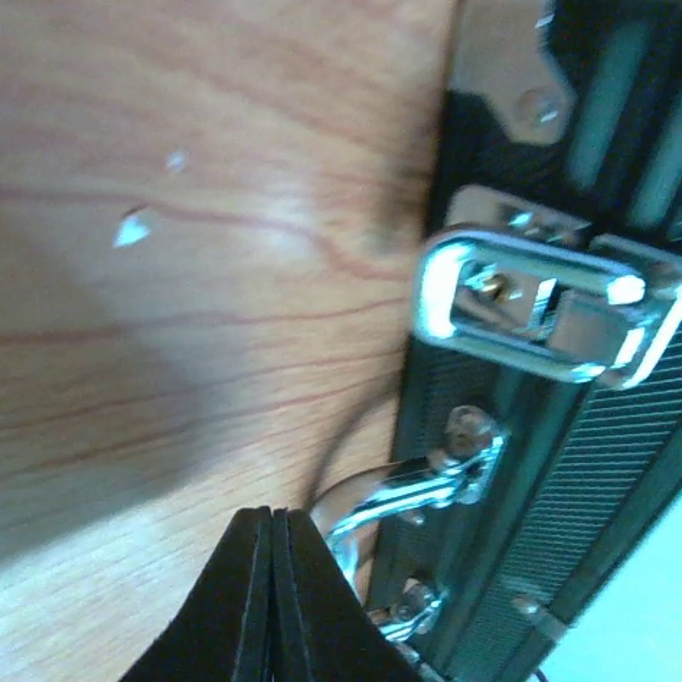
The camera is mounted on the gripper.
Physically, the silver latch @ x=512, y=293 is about four centimetres in length.
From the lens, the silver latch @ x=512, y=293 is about nine centimetres away.
